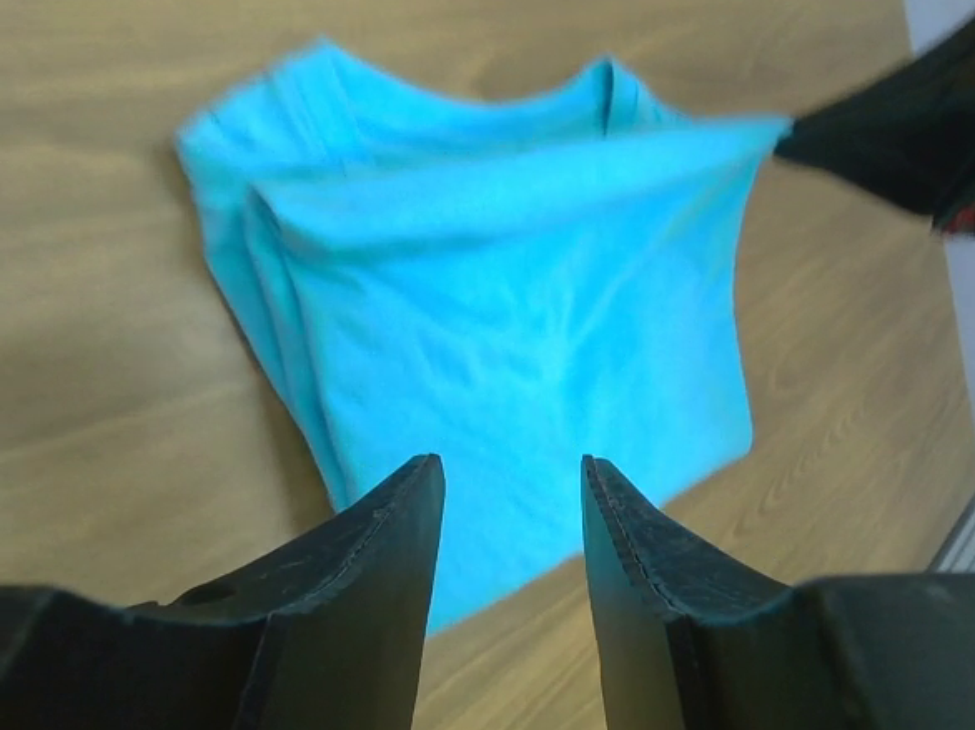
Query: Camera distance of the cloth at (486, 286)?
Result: 265 millimetres.
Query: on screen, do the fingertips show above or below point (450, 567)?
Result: Above.
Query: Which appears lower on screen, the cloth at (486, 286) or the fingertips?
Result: The fingertips.
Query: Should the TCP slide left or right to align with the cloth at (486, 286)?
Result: Left.
